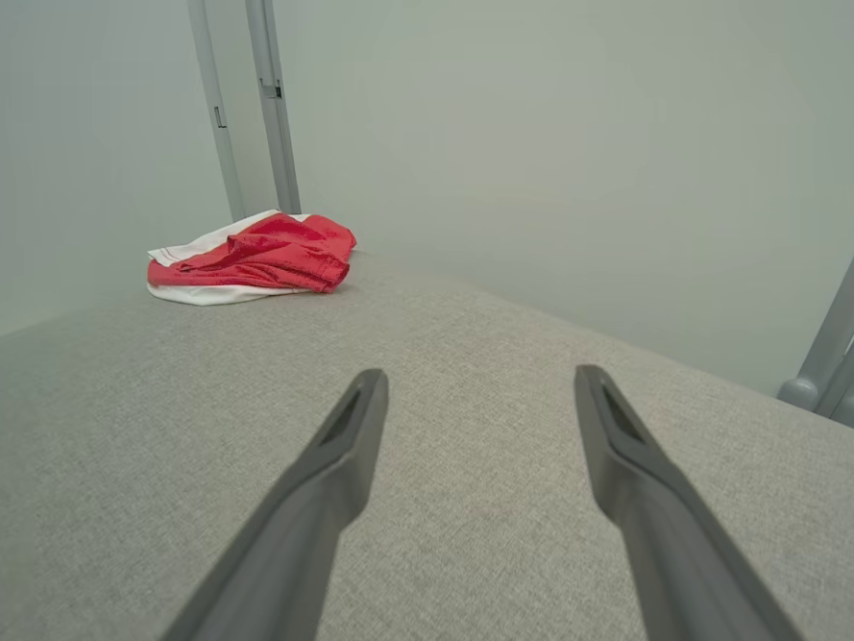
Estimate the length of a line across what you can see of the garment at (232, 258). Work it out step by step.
Physical size ≈ 20.4 cm
Edge pixels: (149, 267), (353, 246)
Size in the image = √((353 − 149)² + (267 − 246)²) = 205 px
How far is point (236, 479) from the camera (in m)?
0.241
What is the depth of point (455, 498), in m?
0.230
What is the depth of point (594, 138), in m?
0.600
